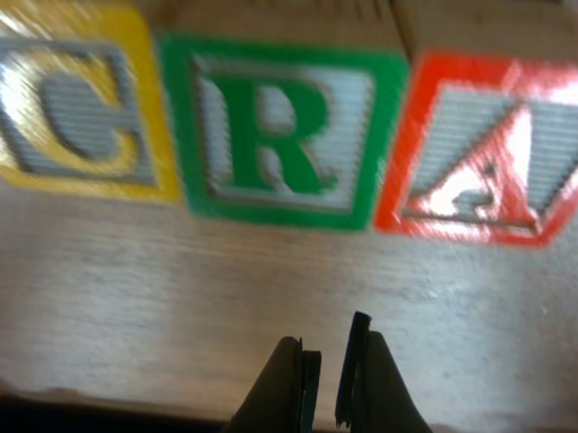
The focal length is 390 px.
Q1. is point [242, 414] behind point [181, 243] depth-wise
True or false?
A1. false

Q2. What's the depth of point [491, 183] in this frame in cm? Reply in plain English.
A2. About 5.5 cm.

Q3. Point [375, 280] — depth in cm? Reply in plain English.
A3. 12.1 cm.

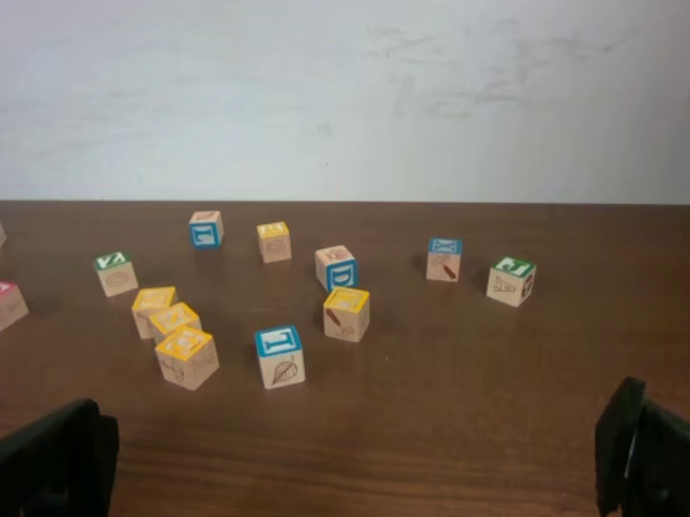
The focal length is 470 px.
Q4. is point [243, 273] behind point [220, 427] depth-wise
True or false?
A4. true

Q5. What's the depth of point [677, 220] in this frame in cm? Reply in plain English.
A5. About 57.6 cm.

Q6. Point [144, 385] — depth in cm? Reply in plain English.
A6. 34.1 cm.

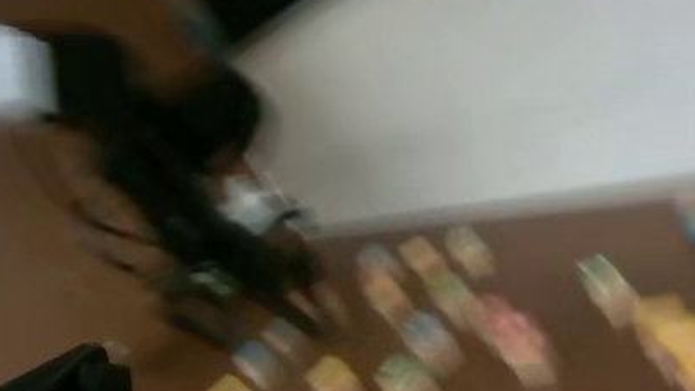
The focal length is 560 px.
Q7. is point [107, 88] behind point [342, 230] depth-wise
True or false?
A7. false

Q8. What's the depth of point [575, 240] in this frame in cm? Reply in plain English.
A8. About 61.0 cm.

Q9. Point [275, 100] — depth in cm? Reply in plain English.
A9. 103.8 cm.

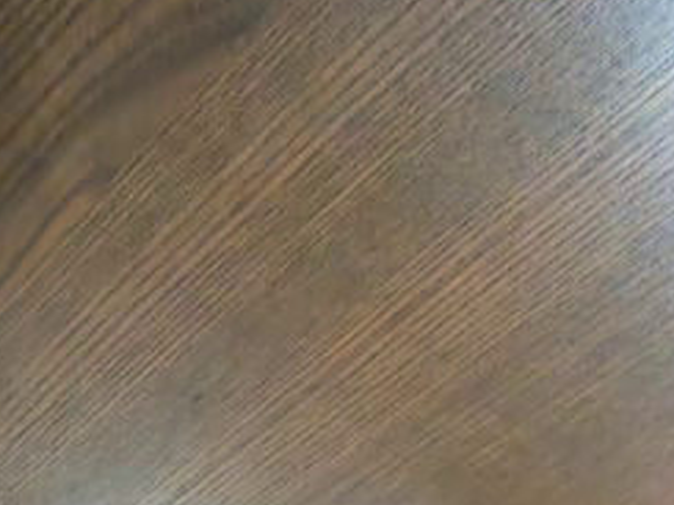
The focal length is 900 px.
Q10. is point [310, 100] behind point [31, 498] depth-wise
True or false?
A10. false

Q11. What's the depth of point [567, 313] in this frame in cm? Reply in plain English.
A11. About 22.4 cm.

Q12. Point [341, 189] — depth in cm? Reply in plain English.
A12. 20.1 cm.

